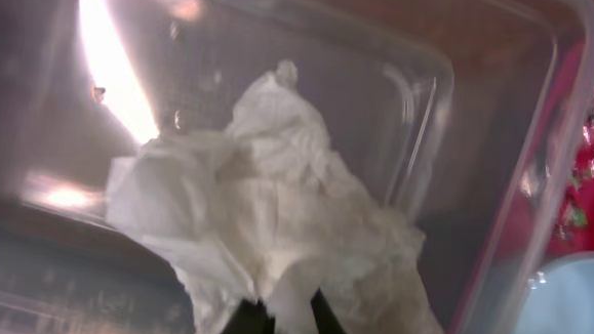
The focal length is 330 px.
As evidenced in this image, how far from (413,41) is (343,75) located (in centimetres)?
4.9

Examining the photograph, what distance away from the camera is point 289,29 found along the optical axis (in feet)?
0.70

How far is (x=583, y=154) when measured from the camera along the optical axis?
233 millimetres

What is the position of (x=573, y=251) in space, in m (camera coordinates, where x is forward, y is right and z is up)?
(0.247, 0.202, -0.062)

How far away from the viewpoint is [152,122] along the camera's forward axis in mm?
210

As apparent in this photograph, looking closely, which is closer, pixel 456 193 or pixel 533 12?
pixel 533 12

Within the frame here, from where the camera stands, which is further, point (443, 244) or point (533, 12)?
point (443, 244)

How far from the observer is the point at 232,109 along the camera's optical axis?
21.4 centimetres

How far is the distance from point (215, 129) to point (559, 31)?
0.585ft

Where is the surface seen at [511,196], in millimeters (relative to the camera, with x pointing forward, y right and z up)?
(232, 147, -20)

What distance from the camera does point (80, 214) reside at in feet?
0.69

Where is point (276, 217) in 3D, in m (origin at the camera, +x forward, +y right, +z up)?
(0.092, -0.006, -0.014)

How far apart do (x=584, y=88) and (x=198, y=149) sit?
0.14 metres

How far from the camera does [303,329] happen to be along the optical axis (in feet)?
0.20

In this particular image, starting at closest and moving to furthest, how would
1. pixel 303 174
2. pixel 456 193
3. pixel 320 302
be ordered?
1. pixel 320 302
2. pixel 303 174
3. pixel 456 193

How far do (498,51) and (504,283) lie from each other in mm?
161

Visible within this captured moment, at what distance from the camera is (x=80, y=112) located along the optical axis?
0.20m

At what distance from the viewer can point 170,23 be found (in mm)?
205

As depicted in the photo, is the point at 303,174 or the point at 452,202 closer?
the point at 303,174

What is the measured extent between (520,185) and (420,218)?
0.07 metres

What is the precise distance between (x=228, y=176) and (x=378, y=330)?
0.210 feet

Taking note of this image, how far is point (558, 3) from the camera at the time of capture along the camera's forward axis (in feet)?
0.41

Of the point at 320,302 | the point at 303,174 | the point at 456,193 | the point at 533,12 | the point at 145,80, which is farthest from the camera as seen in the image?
the point at 456,193
